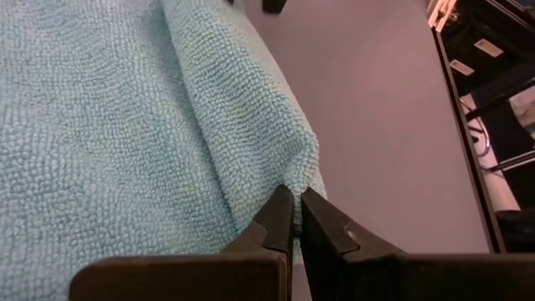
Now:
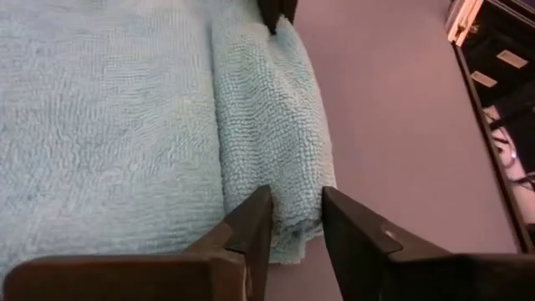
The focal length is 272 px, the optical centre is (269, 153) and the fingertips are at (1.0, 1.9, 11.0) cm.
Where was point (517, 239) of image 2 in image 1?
[487, 232]
